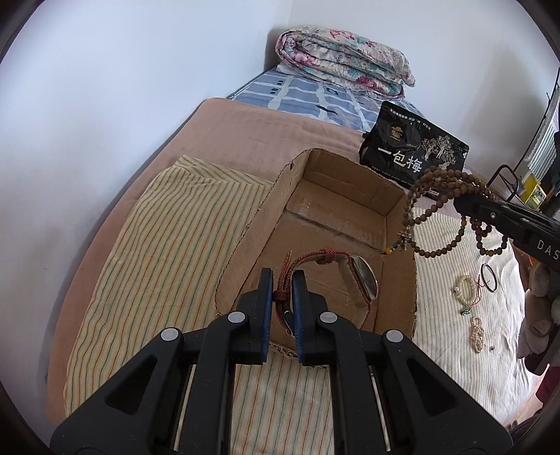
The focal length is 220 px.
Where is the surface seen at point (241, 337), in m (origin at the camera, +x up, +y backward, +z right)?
(-0.043, -0.071, -0.015)

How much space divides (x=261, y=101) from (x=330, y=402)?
0.705 metres

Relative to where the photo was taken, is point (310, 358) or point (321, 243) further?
point (321, 243)

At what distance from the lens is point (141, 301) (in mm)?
183

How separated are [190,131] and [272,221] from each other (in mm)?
285

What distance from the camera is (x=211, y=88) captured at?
0.479 m

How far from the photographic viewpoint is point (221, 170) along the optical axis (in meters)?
0.319

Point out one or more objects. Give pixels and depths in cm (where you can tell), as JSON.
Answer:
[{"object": "open cardboard box", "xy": [336, 224], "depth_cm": 28.7}, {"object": "striped cloth", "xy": [167, 252], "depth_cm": 22.3}, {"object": "pale bead bracelet", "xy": [466, 290]}, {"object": "dark ring", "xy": [488, 277]}, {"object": "beads", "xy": [430, 206]}, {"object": "wristwatch", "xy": [364, 280]}]

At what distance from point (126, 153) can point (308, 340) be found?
1.169 ft

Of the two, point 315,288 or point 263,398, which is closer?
point 263,398

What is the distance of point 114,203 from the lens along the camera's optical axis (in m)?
0.269

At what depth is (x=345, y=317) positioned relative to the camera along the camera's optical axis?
209 millimetres

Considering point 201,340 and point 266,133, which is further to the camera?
point 266,133

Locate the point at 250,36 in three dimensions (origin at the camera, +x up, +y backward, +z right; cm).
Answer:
(67.2, -56.5, -10.9)

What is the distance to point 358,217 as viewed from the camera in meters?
0.306

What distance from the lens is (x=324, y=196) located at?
12.58 inches

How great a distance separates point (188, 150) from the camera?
34.6 centimetres

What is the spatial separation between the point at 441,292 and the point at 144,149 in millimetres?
544
